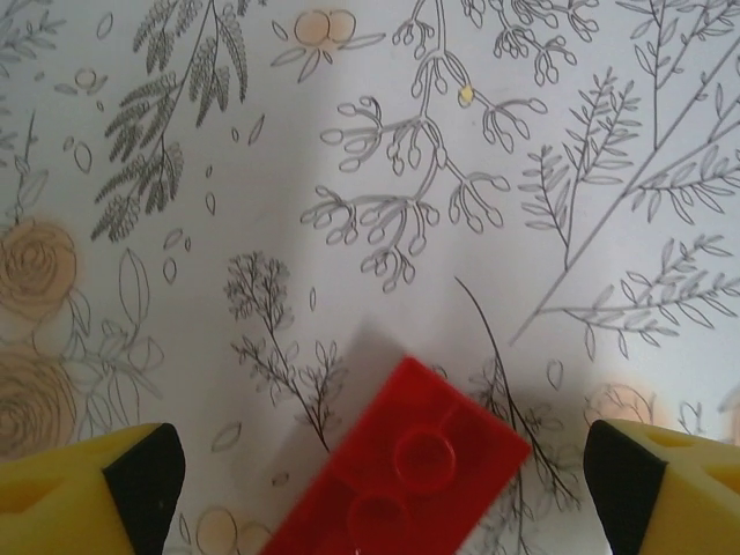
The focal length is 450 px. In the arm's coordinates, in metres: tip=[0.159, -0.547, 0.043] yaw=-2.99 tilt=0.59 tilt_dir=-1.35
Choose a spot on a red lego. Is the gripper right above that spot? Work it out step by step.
Red lego: pixel (414, 474)
Where the gripper would land: (382, 441)
Error right in the image ≈ 0.006 m
Error up in the image ≈ -0.006 m
Image right, in the arm's axes = (cos(yaw), sin(yaw)) = (cos(-2.99), sin(-2.99)) = (-0.989, -0.151)
Image up, in the arm's axes = (-sin(yaw), cos(yaw)) = (0.151, -0.989)
Move = error right × image right + error up × image up = 0.006 × (-0.989, -0.151) + (-0.006) × (0.151, -0.989) = (-0.007, 0.005) m
Target = tip + move = (0.159, -0.547) + (-0.007, 0.005) = (0.152, -0.542) m
Length of the move = √((-0.007)² + 0.005²) = 0.009 m
Lined up (within 0.02 m)? 0.009 < 0.02, so yes
